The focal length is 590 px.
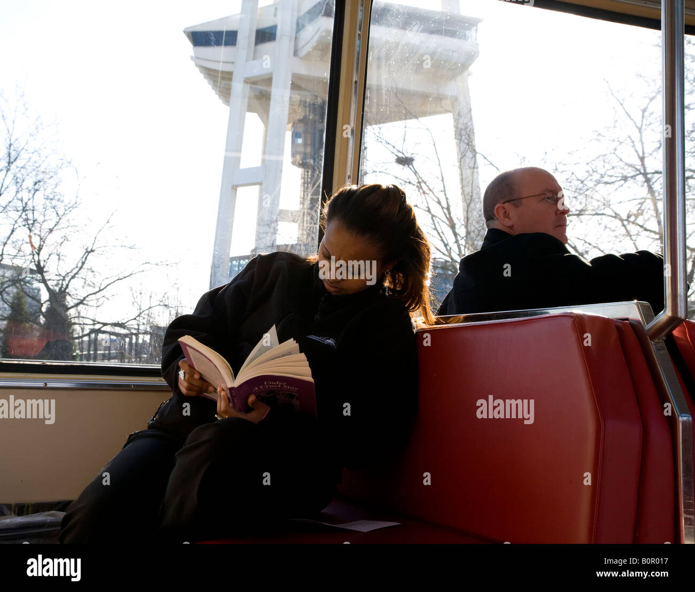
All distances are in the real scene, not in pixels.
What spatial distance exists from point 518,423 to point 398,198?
0.76m

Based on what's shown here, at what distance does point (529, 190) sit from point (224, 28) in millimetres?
1589

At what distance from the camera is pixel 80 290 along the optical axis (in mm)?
2414

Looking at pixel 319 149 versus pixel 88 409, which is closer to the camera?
pixel 88 409

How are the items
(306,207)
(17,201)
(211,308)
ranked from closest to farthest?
(211,308) → (17,201) → (306,207)

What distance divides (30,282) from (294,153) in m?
1.30

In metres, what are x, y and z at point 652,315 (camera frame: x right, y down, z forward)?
(0.64, 0.04, 1.24)

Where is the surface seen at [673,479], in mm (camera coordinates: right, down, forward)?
(610, 344, 1105)

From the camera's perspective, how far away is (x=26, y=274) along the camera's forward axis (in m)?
2.32

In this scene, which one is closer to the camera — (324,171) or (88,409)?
(88,409)

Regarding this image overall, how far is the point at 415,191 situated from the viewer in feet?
9.77

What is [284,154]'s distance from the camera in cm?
284

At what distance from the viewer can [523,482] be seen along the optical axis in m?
1.17

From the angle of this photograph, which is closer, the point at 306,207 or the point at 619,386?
the point at 619,386

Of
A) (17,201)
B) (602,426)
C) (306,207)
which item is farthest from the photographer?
(306,207)

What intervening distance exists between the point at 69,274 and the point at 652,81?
300cm

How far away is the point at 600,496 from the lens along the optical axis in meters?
1.04

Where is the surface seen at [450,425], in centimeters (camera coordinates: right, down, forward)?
(24, 30, 136)

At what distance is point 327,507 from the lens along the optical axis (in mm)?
1663

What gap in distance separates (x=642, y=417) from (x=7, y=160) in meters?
2.35

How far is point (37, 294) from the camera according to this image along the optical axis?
7.66 ft

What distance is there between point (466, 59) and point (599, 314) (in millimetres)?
2165

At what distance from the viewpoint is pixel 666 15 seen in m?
1.39
